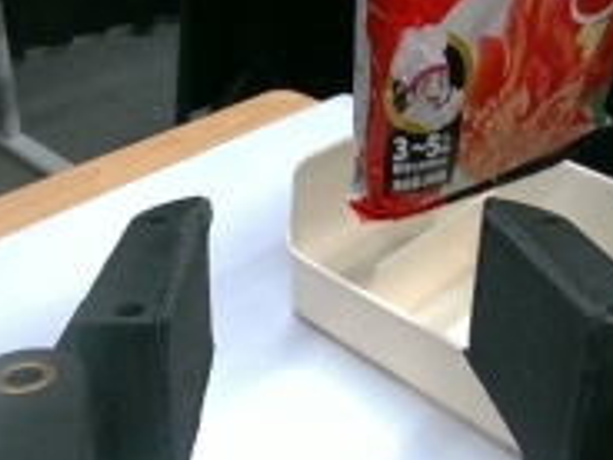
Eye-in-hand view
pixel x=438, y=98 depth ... 292 mm
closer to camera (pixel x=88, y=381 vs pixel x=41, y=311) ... Pixel x=88, y=381
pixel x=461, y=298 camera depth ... 450 mm
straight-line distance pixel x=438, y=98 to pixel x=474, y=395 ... 145 mm
